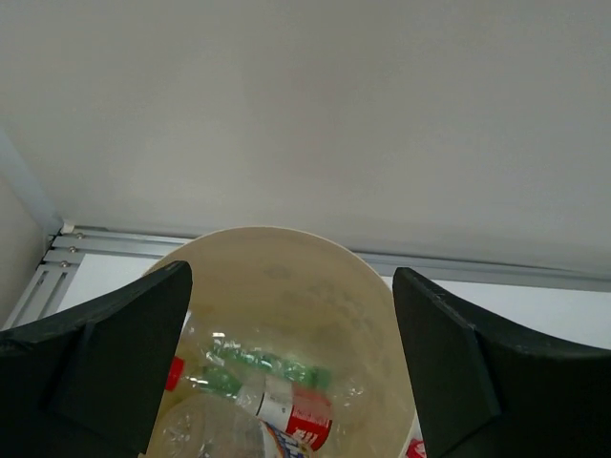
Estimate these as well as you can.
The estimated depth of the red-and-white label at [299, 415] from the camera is three hundred eighty-one millimetres.
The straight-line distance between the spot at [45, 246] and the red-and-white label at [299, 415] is five hundred fourteen millimetres.
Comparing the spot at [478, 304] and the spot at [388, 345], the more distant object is the spot at [478, 304].
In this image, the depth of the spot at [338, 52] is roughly three hundred ninety-eight millimetres.
